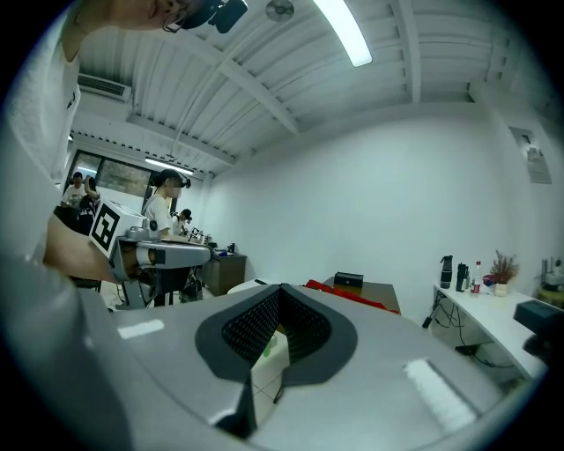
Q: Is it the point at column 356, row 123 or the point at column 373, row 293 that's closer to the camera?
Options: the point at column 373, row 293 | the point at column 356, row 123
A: the point at column 373, row 293
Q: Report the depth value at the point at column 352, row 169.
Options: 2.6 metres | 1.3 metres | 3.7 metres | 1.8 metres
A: 1.3 metres
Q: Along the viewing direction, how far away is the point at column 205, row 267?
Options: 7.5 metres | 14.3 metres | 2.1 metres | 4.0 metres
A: 2.1 metres
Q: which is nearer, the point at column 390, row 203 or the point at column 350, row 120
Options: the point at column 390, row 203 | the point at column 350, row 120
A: the point at column 390, row 203
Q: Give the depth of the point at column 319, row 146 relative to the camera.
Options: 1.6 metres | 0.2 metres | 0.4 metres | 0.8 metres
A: 1.6 metres
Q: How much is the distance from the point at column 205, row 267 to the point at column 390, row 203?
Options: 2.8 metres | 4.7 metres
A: 2.8 metres
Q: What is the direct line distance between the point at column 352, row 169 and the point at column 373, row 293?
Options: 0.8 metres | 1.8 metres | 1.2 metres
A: 1.2 metres
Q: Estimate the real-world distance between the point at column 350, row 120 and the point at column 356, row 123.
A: 0.1 metres
